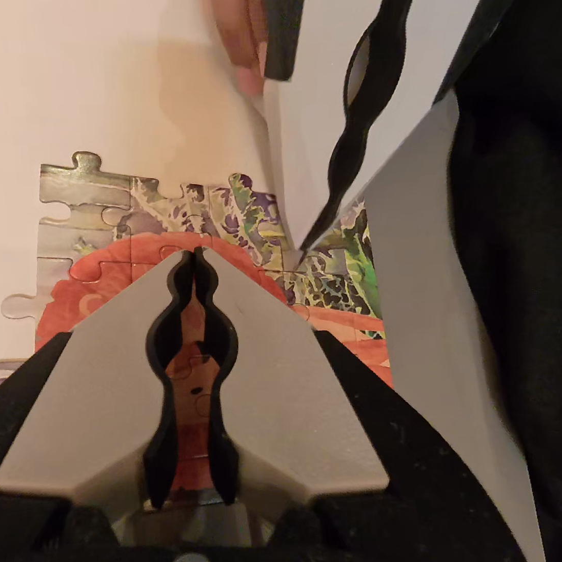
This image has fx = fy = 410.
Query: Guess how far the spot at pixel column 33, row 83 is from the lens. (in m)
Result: 0.138 meters
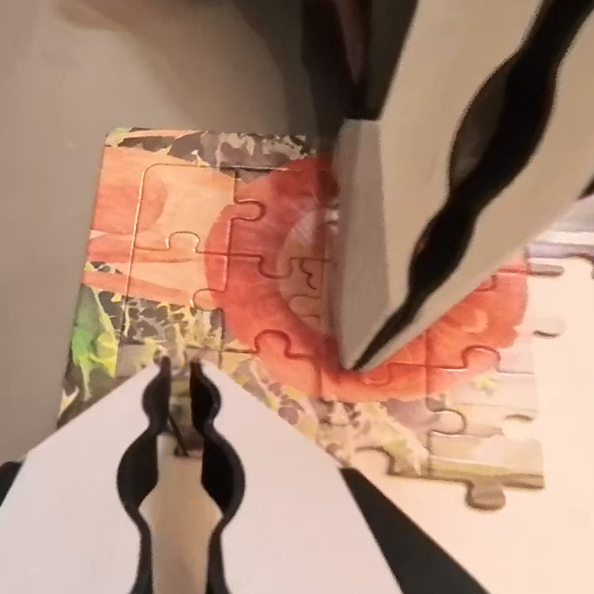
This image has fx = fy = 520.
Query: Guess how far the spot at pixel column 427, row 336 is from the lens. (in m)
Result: 0.174 meters
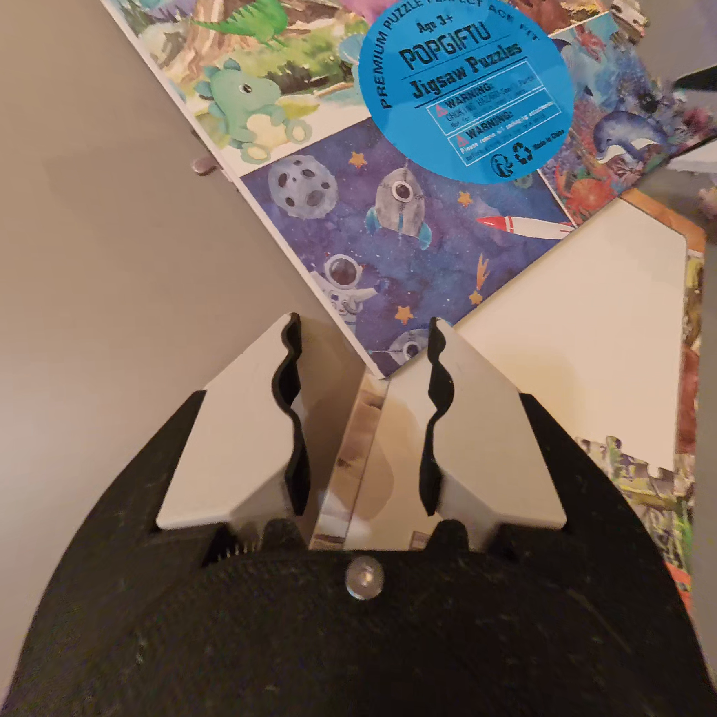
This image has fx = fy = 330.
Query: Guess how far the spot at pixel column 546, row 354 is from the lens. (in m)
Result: 0.184 meters
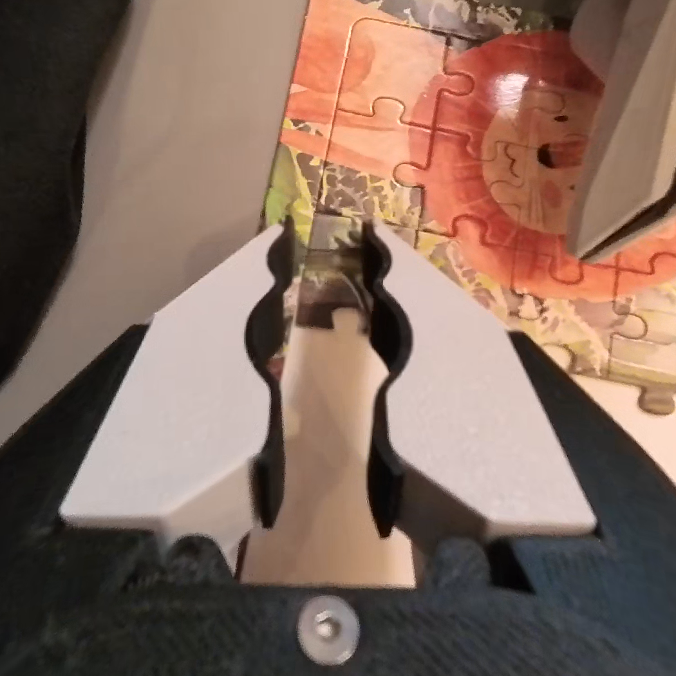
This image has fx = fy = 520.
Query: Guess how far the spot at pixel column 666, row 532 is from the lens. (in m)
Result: 0.067 meters
